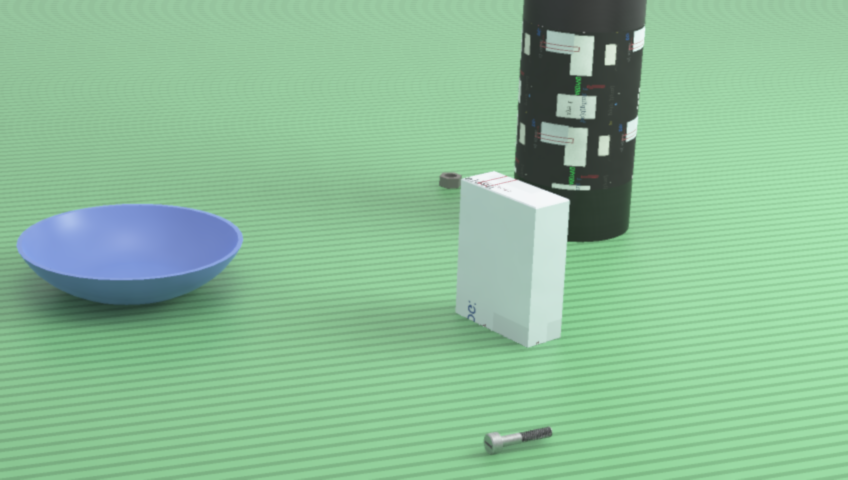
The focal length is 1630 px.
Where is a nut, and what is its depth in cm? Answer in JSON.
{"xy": [450, 180], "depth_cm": 128.9}
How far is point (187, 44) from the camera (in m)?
1.73
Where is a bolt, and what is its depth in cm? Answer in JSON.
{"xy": [499, 441], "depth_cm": 86.0}
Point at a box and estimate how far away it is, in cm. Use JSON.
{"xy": [511, 258], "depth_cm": 99.4}
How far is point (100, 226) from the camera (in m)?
1.12
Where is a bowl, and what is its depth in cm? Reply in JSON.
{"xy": [130, 251], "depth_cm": 111.5}
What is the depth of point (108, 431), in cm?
87.6
